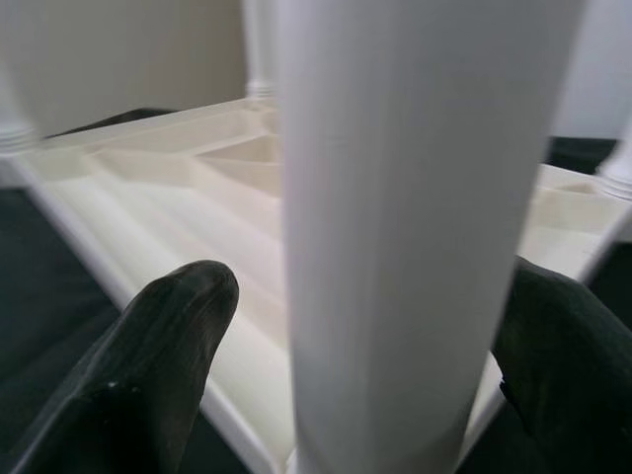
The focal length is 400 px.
(1) In this picture, how far from the camera is the point at (566, 326)?
[A] 2.6 in
[B] 1.2 in
[C] 1.7 in
[D] 3.9 in
Solution: A
(2) How far off is the point at (328, 377) from whoever took this picture?
[A] 1.8 in
[B] 2.8 in
Solution: B
(3) Work out how far the point at (186, 288) is from the camera's viewpoint.
[A] 8.6 in
[B] 3.0 in
[C] 1.8 in
[D] 5.1 in
Solution: B
(4) How far is the point at (602, 347) from where the picture was taken?
[A] 3.6 in
[B] 2.4 in
Solution: B
(5) How far from the camera would you say the point at (184, 277) is?
[A] 2.0 in
[B] 5.0 in
[C] 3.2 in
[D] 8.0 in
Solution: C
(6) distance from camera to the point at (132, 333)?
[A] 4.2 in
[B] 7.2 in
[C] 2.5 in
[D] 12.3 in
Solution: C
